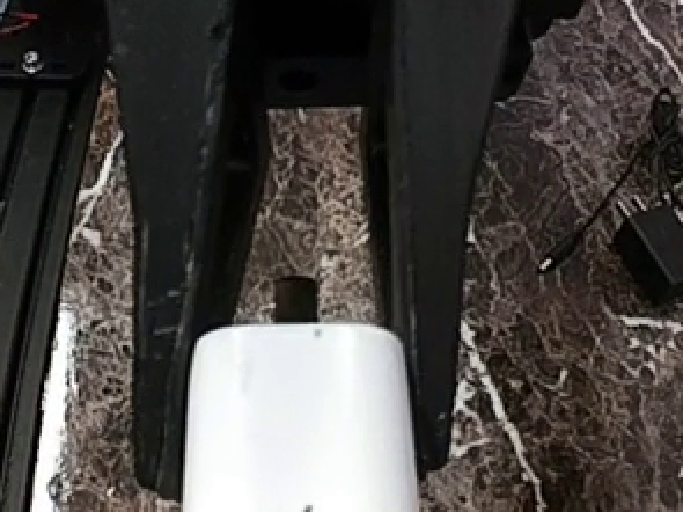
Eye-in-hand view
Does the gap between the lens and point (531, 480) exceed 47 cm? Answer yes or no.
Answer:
no
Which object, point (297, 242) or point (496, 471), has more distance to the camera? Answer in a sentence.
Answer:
Point (297, 242) is deeper.
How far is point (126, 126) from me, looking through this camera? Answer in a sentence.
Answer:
Point (126, 126) sits about 9.7 cm away.
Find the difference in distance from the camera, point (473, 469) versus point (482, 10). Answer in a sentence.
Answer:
That's about 27.0 cm.
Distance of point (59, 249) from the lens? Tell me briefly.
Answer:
40.5 cm.
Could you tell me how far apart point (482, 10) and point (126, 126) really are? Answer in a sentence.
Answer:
It's about 4.8 cm.
